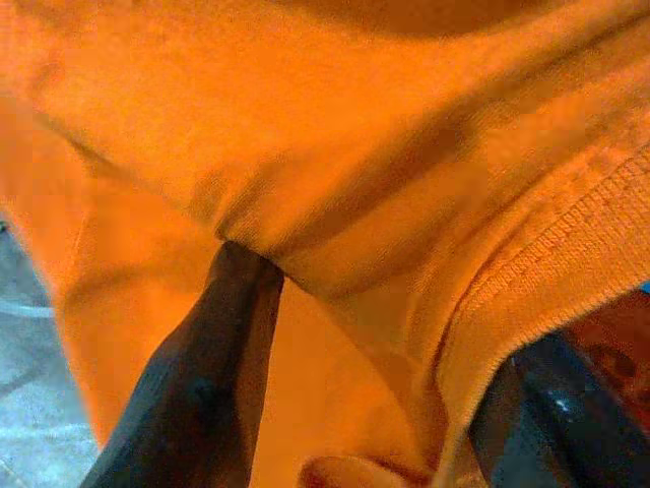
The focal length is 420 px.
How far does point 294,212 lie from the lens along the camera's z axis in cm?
7.5

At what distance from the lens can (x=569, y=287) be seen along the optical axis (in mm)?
59

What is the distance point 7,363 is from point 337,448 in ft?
3.373

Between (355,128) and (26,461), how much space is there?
3.144ft

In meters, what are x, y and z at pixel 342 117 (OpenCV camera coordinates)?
(0.002, -0.021, 0.068)

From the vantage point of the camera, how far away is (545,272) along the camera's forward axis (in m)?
0.061

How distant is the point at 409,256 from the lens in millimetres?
72

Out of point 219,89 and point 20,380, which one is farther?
point 20,380

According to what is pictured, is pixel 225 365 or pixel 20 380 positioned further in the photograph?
pixel 20 380

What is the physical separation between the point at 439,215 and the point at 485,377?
0.087ft

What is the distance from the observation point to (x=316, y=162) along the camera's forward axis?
7.1 cm

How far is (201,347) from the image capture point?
2.44 inches

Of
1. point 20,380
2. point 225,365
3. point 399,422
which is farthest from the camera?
point 20,380

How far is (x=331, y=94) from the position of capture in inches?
2.70

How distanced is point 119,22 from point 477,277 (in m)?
0.080

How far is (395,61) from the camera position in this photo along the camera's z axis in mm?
65

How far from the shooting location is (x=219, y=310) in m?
0.067

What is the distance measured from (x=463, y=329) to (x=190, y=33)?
0.233 feet

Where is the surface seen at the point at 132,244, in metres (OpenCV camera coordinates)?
(-0.055, 0.000, 0.116)

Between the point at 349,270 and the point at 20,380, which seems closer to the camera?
the point at 349,270

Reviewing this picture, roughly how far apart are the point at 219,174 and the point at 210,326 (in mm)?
28

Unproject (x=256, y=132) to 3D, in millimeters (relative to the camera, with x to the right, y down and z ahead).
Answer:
(-13, -20, 73)

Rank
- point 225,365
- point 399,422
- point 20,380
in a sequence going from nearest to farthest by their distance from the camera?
point 225,365, point 399,422, point 20,380
